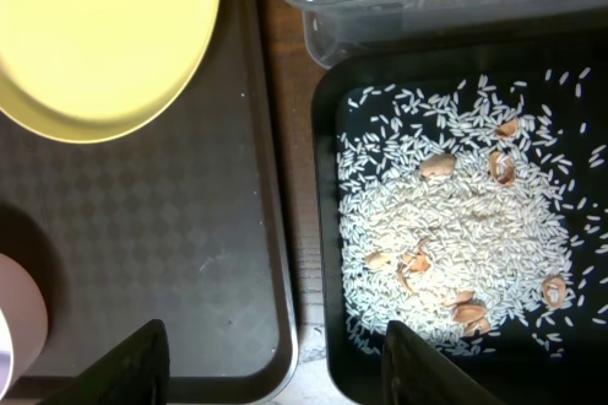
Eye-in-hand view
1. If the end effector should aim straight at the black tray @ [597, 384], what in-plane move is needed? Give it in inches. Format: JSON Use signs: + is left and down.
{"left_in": -7.3, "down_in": 4.4}
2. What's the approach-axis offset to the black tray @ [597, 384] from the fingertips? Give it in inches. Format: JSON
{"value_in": 3.7}
